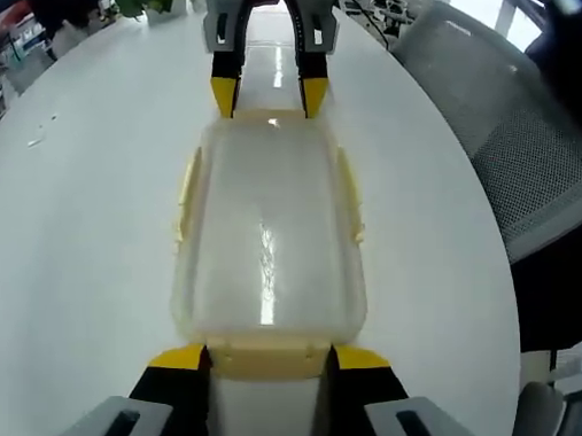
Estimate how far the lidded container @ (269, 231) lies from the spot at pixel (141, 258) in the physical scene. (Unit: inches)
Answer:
3.5in
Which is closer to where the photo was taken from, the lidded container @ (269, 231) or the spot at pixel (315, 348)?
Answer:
the spot at pixel (315, 348)
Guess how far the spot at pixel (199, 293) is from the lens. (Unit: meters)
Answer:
0.122m
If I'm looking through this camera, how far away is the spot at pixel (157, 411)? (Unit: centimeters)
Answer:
4.7cm
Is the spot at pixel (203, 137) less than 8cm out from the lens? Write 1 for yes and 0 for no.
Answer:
0
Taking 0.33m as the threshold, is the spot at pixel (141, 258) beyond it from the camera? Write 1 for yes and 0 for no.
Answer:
0
